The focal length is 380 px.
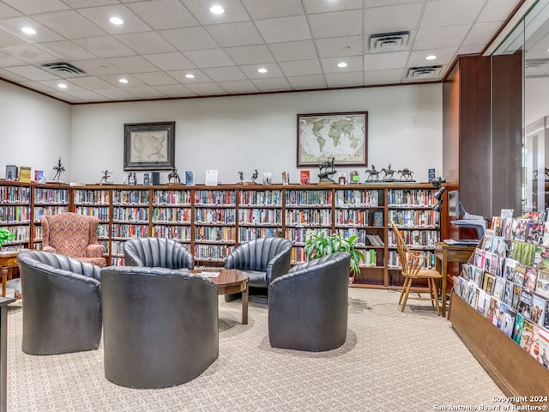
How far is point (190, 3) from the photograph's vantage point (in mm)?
3807

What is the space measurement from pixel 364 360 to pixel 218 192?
420 cm

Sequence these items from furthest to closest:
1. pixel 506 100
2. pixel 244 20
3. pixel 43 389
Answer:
pixel 506 100, pixel 244 20, pixel 43 389

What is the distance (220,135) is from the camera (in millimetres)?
7055

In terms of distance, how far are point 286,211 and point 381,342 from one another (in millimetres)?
3148

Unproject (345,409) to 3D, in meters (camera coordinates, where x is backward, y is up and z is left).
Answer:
(-2.40, -1.30, -0.45)

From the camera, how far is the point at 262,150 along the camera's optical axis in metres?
6.88

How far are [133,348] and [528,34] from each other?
5.13 metres

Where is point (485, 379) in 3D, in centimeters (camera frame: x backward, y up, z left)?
(-281, -130, -158)

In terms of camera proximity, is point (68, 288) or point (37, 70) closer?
point (68, 288)

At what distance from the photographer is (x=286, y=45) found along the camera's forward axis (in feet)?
15.8

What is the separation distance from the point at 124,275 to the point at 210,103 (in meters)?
5.13

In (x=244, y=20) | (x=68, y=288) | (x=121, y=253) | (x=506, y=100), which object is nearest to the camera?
(x=68, y=288)

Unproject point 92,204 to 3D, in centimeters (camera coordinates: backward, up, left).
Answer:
(-712, 2, 346)

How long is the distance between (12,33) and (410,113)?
5.75 meters

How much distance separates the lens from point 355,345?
352cm

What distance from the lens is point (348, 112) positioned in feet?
21.3

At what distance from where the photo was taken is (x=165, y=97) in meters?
7.18

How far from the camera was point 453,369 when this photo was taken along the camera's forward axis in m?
3.02

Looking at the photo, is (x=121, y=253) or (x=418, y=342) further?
(x=121, y=253)

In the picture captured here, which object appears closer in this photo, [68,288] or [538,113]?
[68,288]

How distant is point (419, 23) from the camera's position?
4.23 meters

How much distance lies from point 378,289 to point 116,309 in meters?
4.40
